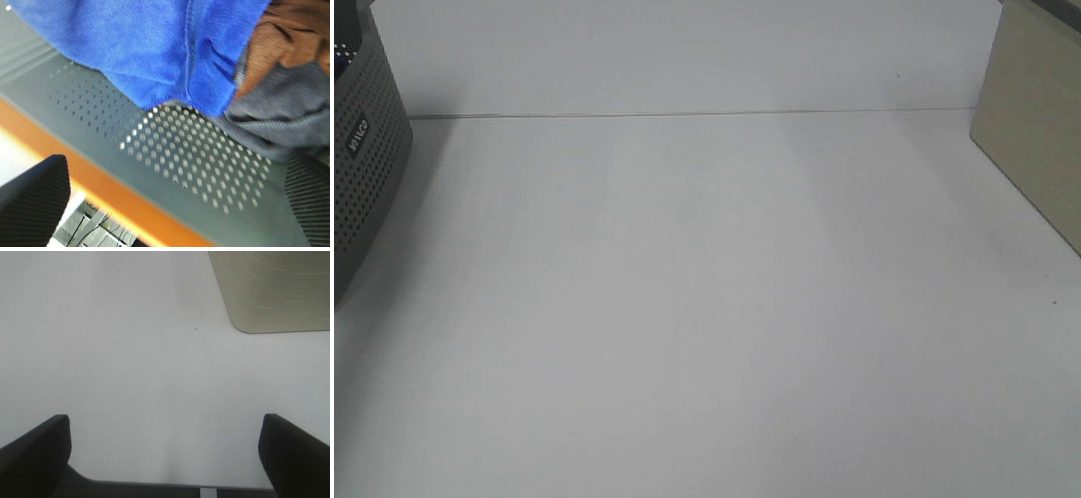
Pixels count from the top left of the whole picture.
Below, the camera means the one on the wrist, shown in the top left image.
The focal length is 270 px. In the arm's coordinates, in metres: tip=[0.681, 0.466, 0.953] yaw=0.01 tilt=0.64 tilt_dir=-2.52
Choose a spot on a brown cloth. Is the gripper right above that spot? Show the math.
Brown cloth: at (301, 29)
Spot straight below the gripper: (280, 30)
Offset right in the picture ≈ 0.015 m
Offset up in the picture ≈ 0.002 m
Picture right, in the arm's axes = (cos(yaw), sin(yaw)) = (cos(0.01), sin(0.01)) = (1.000, 0.010)
Picture up, in the arm's axes = (-sin(yaw), cos(yaw)) = (-0.010, 1.000)
Move = offset right × picture right + offset up × picture up = 0.015 × (1.000, 0.010) + 0.002 × (-0.010, 1.000) = (0.015, 0.002) m
Goal = tip + move = (0.681, 0.466) + (0.015, 0.002) = (0.696, 0.468) m
Distance to move = √(0.015² + 0.002²) = 0.015 m
Lined up (within 0.02 m)? 0.015 < 0.02, so yes
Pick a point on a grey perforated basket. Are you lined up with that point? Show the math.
Grey perforated basket: at (190, 151)
Spot straight below the gripper: (280, 30)
Offset right in the picture ≈ -0.043 m
Offset up in the picture ≈ -0.122 m
Picture right, in the arm's axes = (cos(yaw), sin(yaw)) = (cos(0.01), sin(0.01)) = (1.000, 0.010)
Picture up, in the arm's axes = (-sin(yaw), cos(yaw)) = (-0.010, 1.000)
Move = offset right × picture right + offset up × picture up = -0.043 × (1.000, 0.010) + (-0.122) × (-0.010, 1.000) = (-0.042, -0.122) m
Goal = tip + move = (0.681, 0.466) + (-0.042, -0.122) = (0.639, 0.344) m
Distance to move = √((-0.042)² + (-0.122)²) = 0.129 m
Lined up (within 0.02 m)? 0.129 ≥ 0.02, so no
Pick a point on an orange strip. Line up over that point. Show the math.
Orange strip: at (112, 194)
Spot straight below the gripper: (280, 30)
Offset right in the picture ≈ -0.075 m
Offset up in the picture ≈ -0.115 m
Picture right, in the arm's axes = (cos(yaw), sin(yaw)) = (cos(0.01), sin(0.01)) = (1.000, 0.010)
Picture up, in the arm's axes = (-sin(yaw), cos(yaw)) = (-0.010, 1.000)
Move = offset right × picture right + offset up × picture up = -0.075 × (1.000, 0.010) + (-0.115) × (-0.010, 1.000) = (-0.074, -0.116) m
Goal = tip + move = (0.681, 0.466) + (-0.074, -0.116) = (0.607, 0.350) m
Distance to move = √((-0.074)² + (-0.116)²) = 0.138 m
Lined up already (within 0.02 m)? 0.138 ≥ 0.02, so no
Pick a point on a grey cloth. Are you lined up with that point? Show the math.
Grey cloth: at (290, 113)
Spot straight below the gripper: (280, 30)
Offset right in the picture ≈ 0.031 m
Offset up in the picture ≈ -0.059 m
Picture right, in the arm's axes = (cos(yaw), sin(yaw)) = (cos(0.01), sin(0.01)) = (1.000, 0.010)
Picture up, in the arm's axes = (-sin(yaw), cos(yaw)) = (-0.010, 1.000)
Move = offset right × picture right + offset up × picture up = 0.031 × (1.000, 0.010) + (-0.059) × (-0.010, 1.000) = (0.032, -0.059) m
Goal = tip + move = (0.681, 0.466) + (0.032, -0.059) = (0.713, 0.407) m
Distance to move = √(0.032² + (-0.059)²) = 0.067 m
Lined up (within 0.02 m)? 0.067 ≥ 0.02, so no
